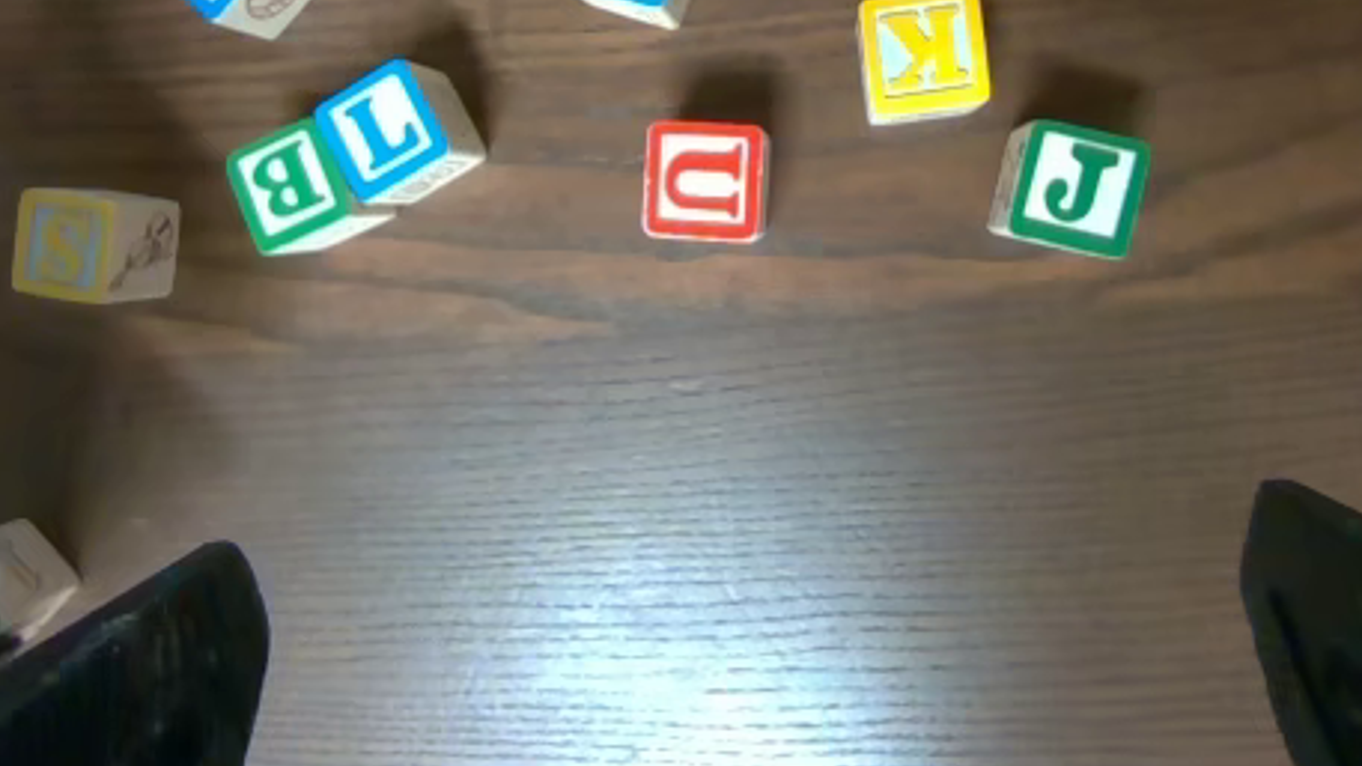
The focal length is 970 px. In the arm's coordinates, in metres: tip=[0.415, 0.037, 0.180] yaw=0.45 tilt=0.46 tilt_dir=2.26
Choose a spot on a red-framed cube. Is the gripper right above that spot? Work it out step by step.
Red-framed cube: pixel (704, 198)
Going straight down, the gripper lands at: (794, 375)
Error right in the picture ≈ -0.023 m
Error up in the picture ≈ 0.049 m
Picture right, in the arm's axes = (cos(yaw), sin(yaw)) = (cos(0.45), sin(0.45)) = (0.900, 0.435)
Picture up, in the arm's axes = (-sin(yaw), cos(yaw)) = (-0.435, 0.900)
Move = error right × picture right + error up × picture up = -0.023 × (0.900, 0.435) + 0.049 × (-0.435, 0.900) = (-0.042, 0.034) m
Goal = tip + move = (0.415, 0.037) + (-0.042, 0.034) = (0.373, 0.071) m
Length of the move = √((-0.042)² + 0.034²) = 0.054 m
Lined up (within 0.02 m)? 0.054 ≥ 0.02, so no
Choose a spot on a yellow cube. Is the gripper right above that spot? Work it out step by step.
Yellow cube: pixel (922, 25)
Going straight down, the gripper lands at: (794, 375)
Error right in the picture ≈ 0.033 m
Error up in the picture ≈ 0.093 m
Picture right, in the arm's axes = (cos(yaw), sin(yaw)) = (cos(0.45), sin(0.45)) = (0.900, 0.435)
Picture up, in the arm's axes = (-sin(yaw), cos(yaw)) = (-0.435, 0.900)
Move = error right × picture right + error up × picture up = 0.033 × (0.900, 0.435) + 0.093 × (-0.435, 0.900) = (-0.011, 0.098) m
Goal = tip + move = (0.415, 0.037) + (-0.011, 0.098) = (0.404, 0.135) m
Length of the move = √((-0.011)² + 0.098²) = 0.099 m
Lined up (within 0.02 m)? 0.099 ≥ 0.02, so no
